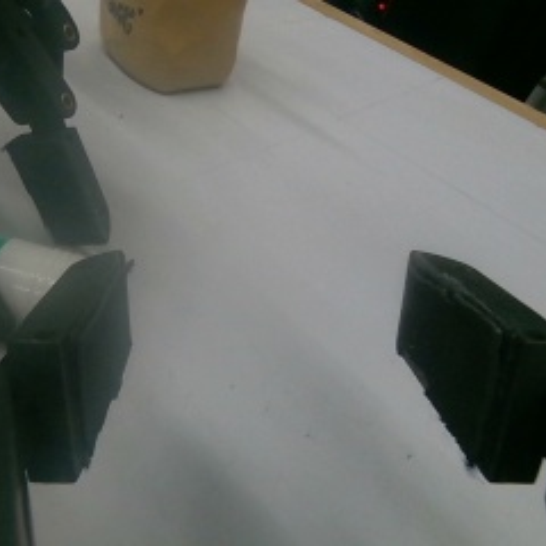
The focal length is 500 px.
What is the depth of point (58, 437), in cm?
7.0
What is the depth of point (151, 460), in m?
0.131
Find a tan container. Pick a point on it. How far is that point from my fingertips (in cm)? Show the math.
Where the fingertips would meet: pixel (265, 301), depth: about 11.2 cm
Tan container: pixel (171, 39), depth: about 25.2 cm
Ahead = object depth - fingertip depth = 25.2 - 11.2 = 14.0 cm
Right of the fingertips: about -3.7 cm
Down from the fingertips: about -12.6 cm
Total distance = sqrt(ahead^2 + right^2 + down^2) = sqrt(14.0^2 + (-3.7)^2 + (-12.6)^2) = 19.2 cm
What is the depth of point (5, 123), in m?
0.223
